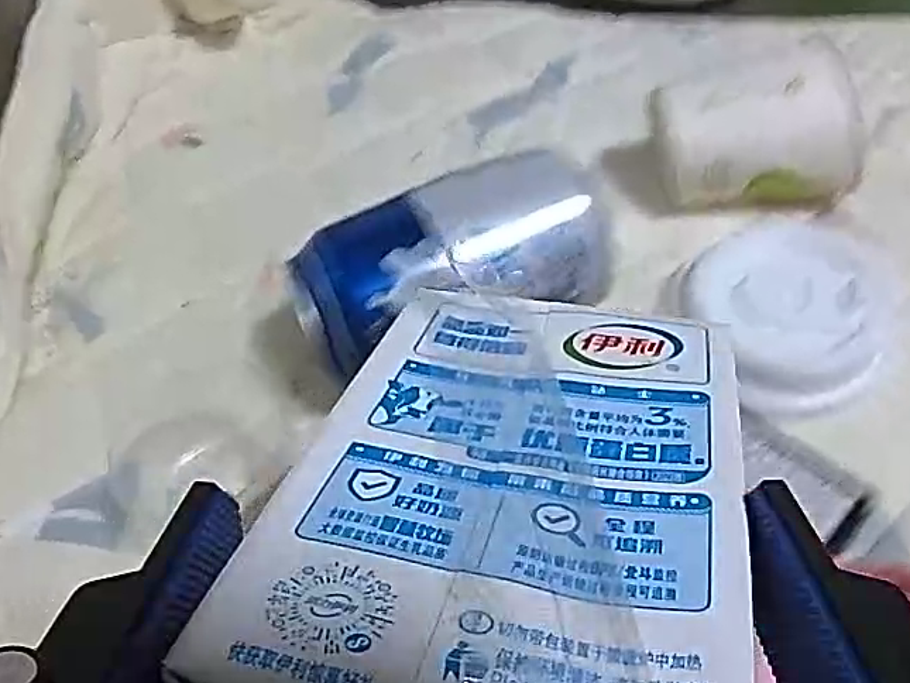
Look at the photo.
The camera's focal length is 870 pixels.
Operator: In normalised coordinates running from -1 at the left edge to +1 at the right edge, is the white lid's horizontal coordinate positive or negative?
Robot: Positive.
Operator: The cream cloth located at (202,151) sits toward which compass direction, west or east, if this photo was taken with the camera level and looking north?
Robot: West.
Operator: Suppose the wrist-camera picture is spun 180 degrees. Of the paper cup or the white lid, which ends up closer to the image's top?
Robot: The white lid.
